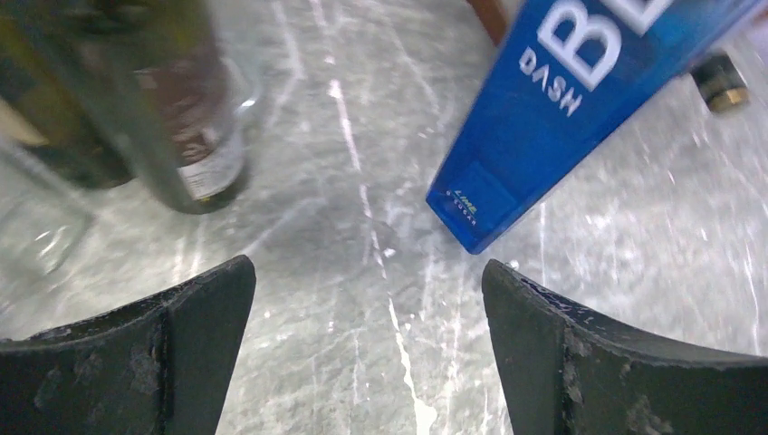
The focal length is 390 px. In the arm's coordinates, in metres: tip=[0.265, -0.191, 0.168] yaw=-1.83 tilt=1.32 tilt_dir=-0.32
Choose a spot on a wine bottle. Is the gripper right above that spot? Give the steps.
Wine bottle: pixel (46, 124)
Going straight down, the gripper lands at: (326, 329)
Gap right in the image: about -0.171 m
Gap up in the image: about 0.090 m
Image right, in the arm's axes = (cos(yaw), sin(yaw)) = (cos(-1.83), sin(-1.83)) = (-0.256, -0.967)
Image up, in the arm's axes = (-sin(yaw), cos(yaw)) = (0.967, -0.256)
Move = gap right * image right + gap up * image up = -0.171 * (-0.256, -0.967) + 0.090 * (0.967, -0.256) = (0.131, 0.142) m
Target = tip + move = (0.265, -0.191) + (0.131, 0.142) = (0.396, -0.049) m
Distance to move = sqrt(0.131^2 + 0.142^2) = 0.193 m
Lined up (within 0.02 m)? 0.193 >= 0.02, so no
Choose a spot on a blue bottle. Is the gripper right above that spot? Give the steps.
Blue bottle: pixel (593, 52)
Going straight down, the gripper lands at: (326, 329)
Gap right in the image: about 0.083 m
Gap up in the image: about 0.083 m
Image right, in the arm's axes = (cos(yaw), sin(yaw)) = (cos(-1.83), sin(-1.83)) = (-0.256, -0.967)
Image up, in the arm's axes = (-sin(yaw), cos(yaw)) = (0.967, -0.256)
Move = gap right * image right + gap up * image up = 0.083 * (-0.256, -0.967) + 0.083 * (0.967, -0.256) = (0.059, -0.102) m
Target = tip + move = (0.265, -0.191) + (0.059, -0.102) = (0.324, -0.293) m
Distance to move = sqrt(0.059^2 + (-0.102)^2) = 0.118 m
Lined up (within 0.02 m)? 0.118 >= 0.02, so no
